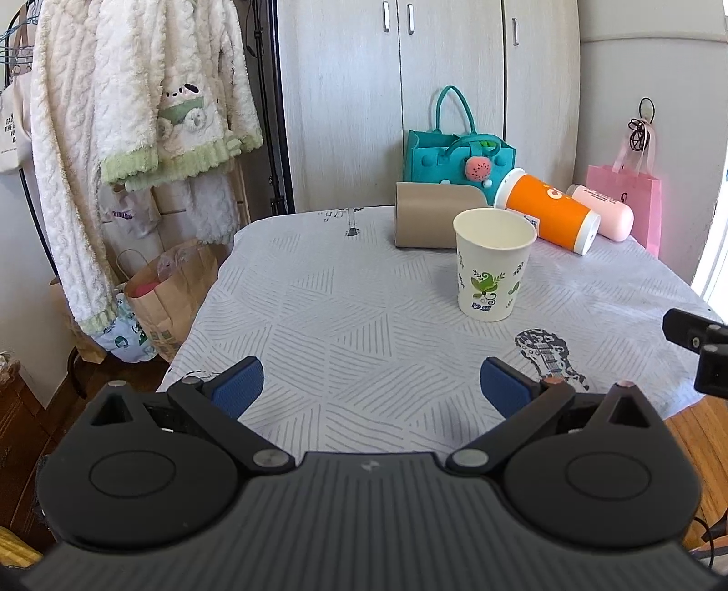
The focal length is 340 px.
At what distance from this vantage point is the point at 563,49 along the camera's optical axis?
32.65 inches

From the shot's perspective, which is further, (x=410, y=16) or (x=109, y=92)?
(x=410, y=16)

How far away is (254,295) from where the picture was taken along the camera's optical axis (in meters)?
0.32

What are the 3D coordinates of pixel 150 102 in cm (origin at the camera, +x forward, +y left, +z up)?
(42.7, 36.9, 30.5)

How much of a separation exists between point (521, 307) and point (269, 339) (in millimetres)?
225

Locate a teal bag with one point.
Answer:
[457,154]

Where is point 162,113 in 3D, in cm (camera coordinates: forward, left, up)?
(50.4, 39.5, 32.3)

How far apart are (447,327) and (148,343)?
101.2cm

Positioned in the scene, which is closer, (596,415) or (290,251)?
(596,415)

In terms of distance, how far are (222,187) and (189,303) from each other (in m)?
0.35

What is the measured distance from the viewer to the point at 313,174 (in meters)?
0.96

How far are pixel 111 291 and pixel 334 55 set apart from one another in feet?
2.82

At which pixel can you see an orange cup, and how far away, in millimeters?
(548, 215), 377 millimeters

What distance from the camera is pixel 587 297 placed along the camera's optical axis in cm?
29.5

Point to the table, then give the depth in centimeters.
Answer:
[346,308], 30.1 centimeters

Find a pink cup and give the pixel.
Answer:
[603,215]

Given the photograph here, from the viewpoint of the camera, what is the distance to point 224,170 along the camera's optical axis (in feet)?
2.35

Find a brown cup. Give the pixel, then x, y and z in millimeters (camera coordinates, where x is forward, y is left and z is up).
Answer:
(432, 220), at (357, -68, 66)

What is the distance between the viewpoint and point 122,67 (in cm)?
36.5

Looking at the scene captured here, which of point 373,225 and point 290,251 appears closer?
point 290,251

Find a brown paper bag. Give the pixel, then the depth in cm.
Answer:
(169, 291), 81.4 cm

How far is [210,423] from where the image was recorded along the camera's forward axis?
0.228ft

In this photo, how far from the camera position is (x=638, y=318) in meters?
0.26
